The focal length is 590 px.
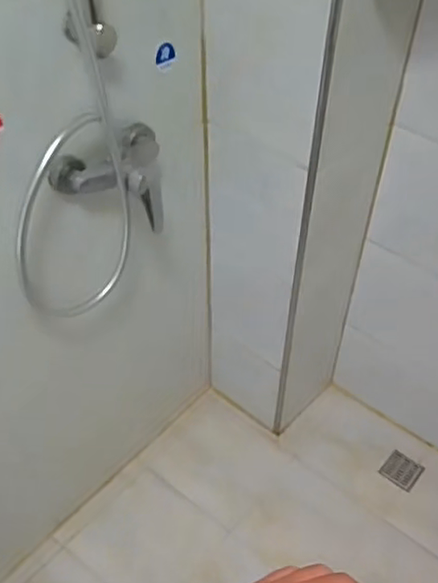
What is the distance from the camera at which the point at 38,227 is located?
3.382ft

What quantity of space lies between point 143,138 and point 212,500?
100.0cm

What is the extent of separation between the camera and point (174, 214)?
1301 mm

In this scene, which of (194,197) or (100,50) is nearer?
(100,50)

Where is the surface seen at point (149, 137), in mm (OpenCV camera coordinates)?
(-118, -263, 1104)

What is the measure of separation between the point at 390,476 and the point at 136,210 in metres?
1.095

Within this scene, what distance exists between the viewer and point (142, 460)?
1.616 m

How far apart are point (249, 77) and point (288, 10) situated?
15.0 cm

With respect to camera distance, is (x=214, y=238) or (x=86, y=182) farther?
(x=214, y=238)

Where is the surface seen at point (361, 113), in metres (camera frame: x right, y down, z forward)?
(0.300, -0.362, 1.271)

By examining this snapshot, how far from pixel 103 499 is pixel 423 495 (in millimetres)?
887

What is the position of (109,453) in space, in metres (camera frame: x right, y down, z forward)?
(-0.282, 0.427, 1.518)

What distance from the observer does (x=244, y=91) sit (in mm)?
1159

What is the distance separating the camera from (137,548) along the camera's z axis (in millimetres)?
1459

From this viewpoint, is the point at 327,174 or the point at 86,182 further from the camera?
the point at 327,174

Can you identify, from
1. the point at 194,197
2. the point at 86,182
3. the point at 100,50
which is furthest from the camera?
the point at 194,197

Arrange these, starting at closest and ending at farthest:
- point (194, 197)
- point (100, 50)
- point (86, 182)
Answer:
point (100, 50), point (86, 182), point (194, 197)

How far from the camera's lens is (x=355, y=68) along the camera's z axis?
3.984ft

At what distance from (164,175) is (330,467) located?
96.3 centimetres

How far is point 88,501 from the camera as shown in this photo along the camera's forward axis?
1521mm

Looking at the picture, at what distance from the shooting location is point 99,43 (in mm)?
910

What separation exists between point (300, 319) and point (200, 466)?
0.504m

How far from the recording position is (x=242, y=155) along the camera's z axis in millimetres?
1239
